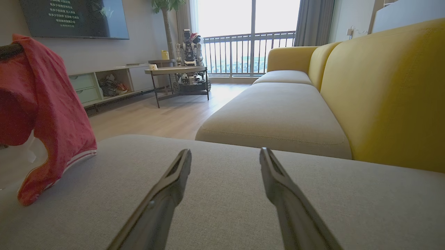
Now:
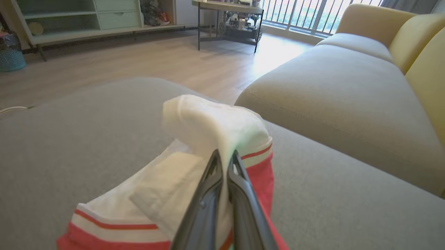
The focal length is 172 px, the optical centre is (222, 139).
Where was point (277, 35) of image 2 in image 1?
[224, 83]
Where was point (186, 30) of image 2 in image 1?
[144, 94]
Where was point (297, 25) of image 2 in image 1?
[237, 72]
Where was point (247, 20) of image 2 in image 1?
[195, 76]
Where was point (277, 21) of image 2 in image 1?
[221, 72]
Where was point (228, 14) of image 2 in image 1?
[178, 74]
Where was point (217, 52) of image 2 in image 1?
[176, 106]
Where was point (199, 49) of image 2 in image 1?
[158, 107]
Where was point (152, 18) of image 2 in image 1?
[110, 90]
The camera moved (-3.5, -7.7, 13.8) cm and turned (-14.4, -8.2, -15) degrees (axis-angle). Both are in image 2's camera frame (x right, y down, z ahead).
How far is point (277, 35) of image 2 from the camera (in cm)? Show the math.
Match in image 1: (224, 83)
Lens distortion: small
Corrected for the turn = (224, 83) rotated by (14.4, 8.2, 15) degrees = (273, 35)
Parallax in x = 273 − 277 = -4 px, too small to triangulate
Depth by eye ≈ 330.0 cm
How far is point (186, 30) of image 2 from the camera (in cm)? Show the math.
Match in image 1: (144, 94)
Lens distortion: small
Corrected for the turn = (144, 94) rotated by (14.4, 8.2, 15) degrees = (185, 30)
Parallax in x = 185 − 186 = -1 px, too small to triangulate
Depth by eye ≈ 284.2 cm
